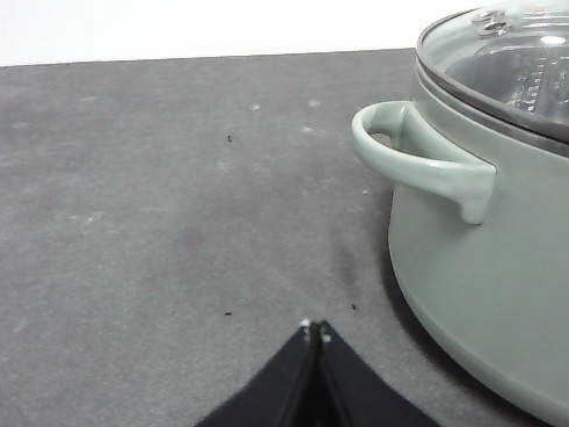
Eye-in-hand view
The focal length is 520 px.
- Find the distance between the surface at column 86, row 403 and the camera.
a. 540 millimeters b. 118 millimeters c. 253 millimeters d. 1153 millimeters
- c
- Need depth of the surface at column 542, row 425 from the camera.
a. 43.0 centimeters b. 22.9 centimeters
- b
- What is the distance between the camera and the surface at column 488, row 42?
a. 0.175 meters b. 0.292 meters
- b
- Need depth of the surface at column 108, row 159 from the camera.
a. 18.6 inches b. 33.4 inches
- a
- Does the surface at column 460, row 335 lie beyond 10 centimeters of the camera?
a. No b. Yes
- b
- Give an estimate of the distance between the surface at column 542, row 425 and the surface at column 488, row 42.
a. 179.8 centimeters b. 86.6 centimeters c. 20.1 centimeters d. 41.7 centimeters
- c
